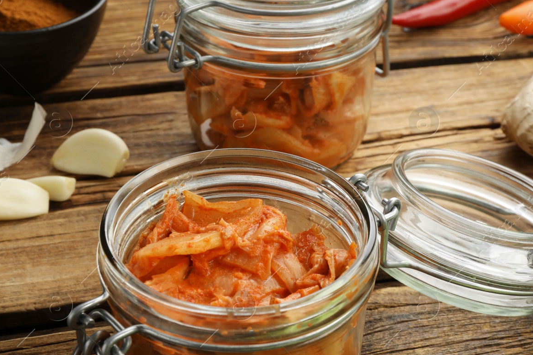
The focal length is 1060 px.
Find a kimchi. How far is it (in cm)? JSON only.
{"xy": [233, 254], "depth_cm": 34.8}
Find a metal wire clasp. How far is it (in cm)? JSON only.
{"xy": [382, 220], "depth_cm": 35.8}
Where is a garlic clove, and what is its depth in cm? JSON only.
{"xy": [92, 153], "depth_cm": 46.2}
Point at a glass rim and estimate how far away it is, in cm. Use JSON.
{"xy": [233, 311], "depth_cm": 30.9}
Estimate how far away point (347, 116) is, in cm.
44.7
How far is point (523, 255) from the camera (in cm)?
38.8
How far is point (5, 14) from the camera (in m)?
0.480
